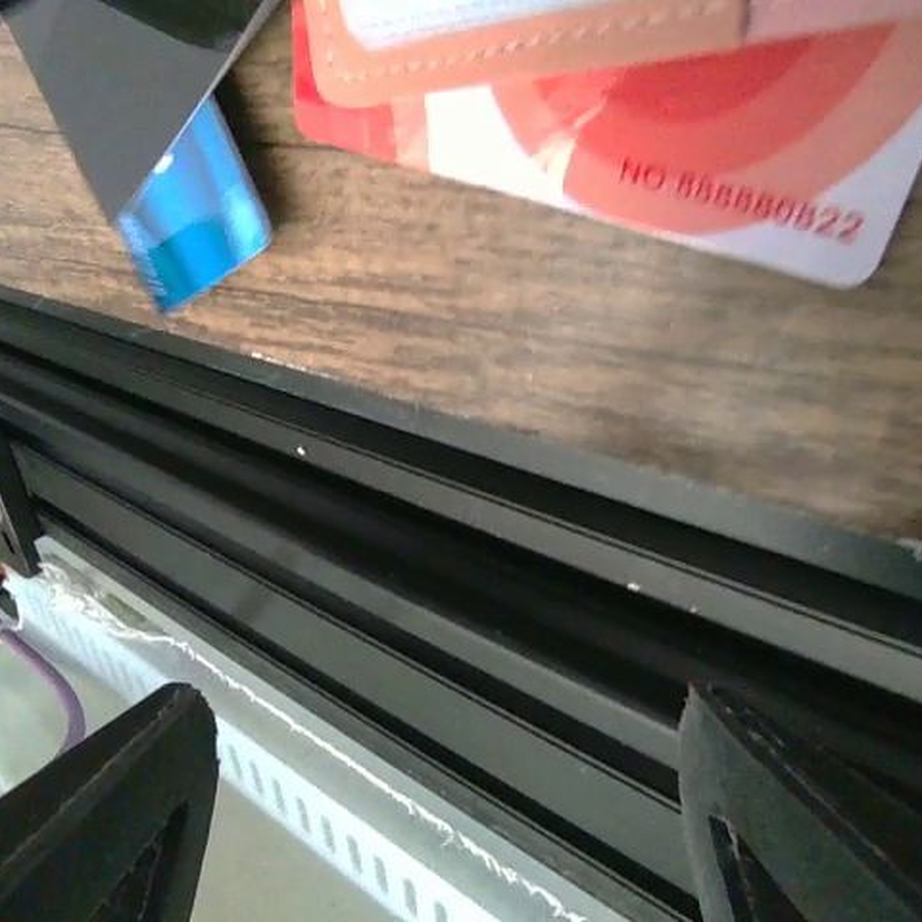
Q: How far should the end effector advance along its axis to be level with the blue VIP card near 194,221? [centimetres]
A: about 6.4 cm
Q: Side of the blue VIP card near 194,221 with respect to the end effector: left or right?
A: left
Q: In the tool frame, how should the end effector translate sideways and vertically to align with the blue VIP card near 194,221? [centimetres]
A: 4.5 cm to the left and 5.4 cm up
